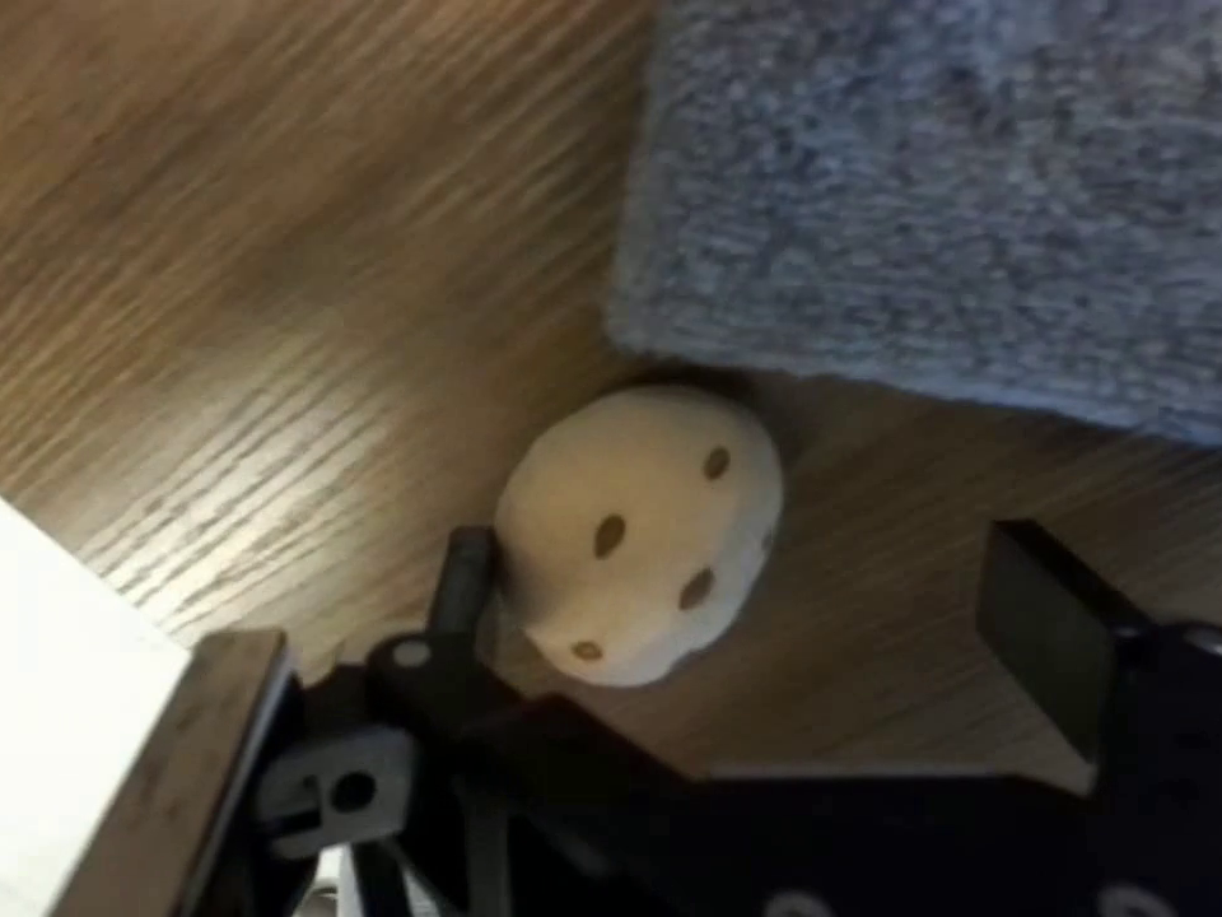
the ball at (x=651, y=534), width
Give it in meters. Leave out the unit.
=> 0.044
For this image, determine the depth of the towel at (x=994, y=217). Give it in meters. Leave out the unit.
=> 0.124
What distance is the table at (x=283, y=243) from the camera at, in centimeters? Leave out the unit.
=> 15.5
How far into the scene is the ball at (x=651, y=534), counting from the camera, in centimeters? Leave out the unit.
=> 14.3
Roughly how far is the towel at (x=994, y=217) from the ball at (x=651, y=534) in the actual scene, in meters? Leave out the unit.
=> 0.065
